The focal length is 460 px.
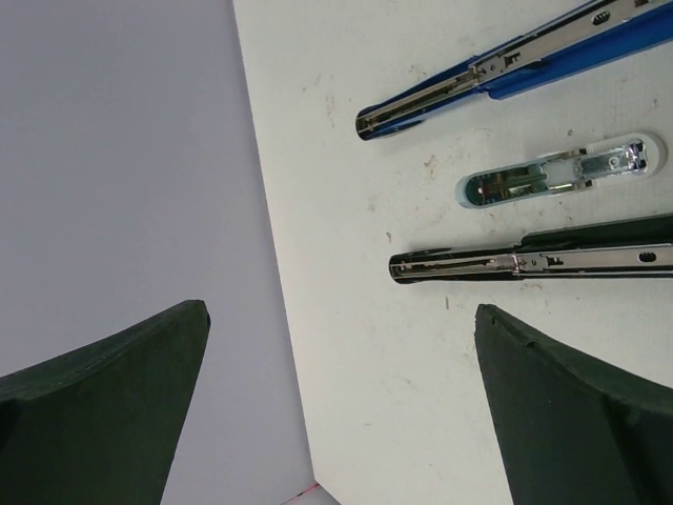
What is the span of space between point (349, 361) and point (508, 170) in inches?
14.96

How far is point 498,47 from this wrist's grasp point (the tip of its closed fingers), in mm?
217

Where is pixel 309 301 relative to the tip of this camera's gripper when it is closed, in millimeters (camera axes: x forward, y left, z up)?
(498, 39, -51)

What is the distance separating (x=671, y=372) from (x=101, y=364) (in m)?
0.304

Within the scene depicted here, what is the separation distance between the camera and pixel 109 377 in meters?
0.092

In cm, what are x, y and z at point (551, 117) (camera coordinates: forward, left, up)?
(28.8, -13.9, 8.8)

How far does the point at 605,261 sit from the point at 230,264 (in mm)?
523

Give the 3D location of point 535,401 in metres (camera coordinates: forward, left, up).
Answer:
(0.096, -0.043, -0.032)

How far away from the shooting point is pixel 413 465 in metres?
0.522

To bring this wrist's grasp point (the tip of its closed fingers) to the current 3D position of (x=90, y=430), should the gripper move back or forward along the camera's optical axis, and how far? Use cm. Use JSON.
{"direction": "back", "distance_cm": 6.4}

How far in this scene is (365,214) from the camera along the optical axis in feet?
1.600

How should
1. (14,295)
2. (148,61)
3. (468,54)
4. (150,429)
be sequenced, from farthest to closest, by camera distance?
(148,61) → (14,295) → (468,54) → (150,429)

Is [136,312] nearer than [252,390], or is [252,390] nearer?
[136,312]

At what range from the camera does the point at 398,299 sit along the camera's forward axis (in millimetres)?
475

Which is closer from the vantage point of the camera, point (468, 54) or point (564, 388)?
point (564, 388)

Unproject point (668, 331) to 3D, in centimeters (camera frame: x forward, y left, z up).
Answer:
(25.7, -19.6, -4.7)

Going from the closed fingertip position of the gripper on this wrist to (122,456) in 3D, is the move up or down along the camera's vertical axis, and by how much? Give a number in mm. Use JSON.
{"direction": "down", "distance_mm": 24}

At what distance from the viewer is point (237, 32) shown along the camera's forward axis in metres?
0.645

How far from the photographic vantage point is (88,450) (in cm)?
8.5

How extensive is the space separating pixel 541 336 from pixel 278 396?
686 mm

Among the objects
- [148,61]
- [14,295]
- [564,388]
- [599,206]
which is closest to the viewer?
[564,388]

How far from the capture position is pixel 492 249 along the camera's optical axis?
1.059 ft

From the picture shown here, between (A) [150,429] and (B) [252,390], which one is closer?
(A) [150,429]

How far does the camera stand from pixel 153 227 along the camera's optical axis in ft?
2.001

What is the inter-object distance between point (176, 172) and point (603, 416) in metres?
0.621

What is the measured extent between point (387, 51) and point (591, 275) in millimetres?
259

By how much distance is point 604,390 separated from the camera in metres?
0.074
